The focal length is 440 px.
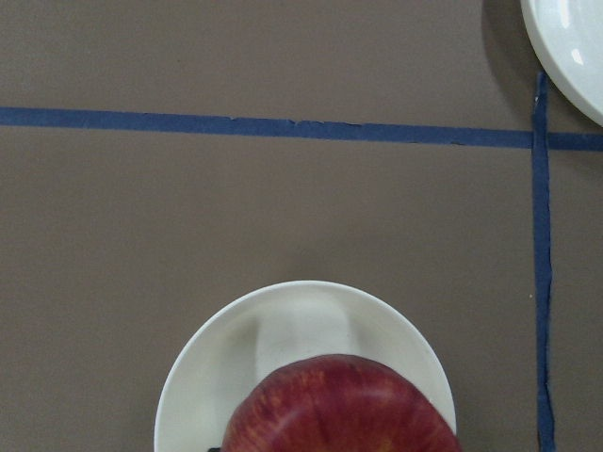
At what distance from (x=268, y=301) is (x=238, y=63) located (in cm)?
12.5

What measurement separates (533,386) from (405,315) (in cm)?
7.6

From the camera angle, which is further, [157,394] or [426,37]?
[426,37]

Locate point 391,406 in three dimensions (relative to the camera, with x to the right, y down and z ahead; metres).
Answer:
(0.034, 0.067, 0.165)

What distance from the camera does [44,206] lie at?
0.220 m

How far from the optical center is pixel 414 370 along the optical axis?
8.13 inches

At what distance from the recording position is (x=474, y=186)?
0.763 feet

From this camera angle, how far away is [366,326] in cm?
20.9

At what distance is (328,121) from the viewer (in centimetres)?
23.1

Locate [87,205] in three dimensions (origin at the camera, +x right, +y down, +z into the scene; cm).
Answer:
(-10.8, -1.2, 22.1)

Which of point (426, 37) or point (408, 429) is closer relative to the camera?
point (408, 429)

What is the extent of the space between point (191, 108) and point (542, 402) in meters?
0.236

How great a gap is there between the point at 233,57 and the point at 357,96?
6.9 centimetres

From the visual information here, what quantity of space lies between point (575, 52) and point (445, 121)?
7.8cm

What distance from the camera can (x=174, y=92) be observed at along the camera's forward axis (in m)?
0.228

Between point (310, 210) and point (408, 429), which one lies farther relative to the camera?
point (310, 210)

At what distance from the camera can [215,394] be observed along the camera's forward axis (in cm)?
20.4

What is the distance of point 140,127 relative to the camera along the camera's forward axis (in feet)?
0.739

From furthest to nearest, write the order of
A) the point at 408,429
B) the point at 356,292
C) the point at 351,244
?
the point at 351,244, the point at 356,292, the point at 408,429

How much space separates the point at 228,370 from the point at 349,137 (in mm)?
131

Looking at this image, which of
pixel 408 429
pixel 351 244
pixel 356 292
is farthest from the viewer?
pixel 351 244

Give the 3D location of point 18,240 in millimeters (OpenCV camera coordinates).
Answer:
(-141, 6, 217)

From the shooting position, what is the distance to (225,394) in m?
0.205
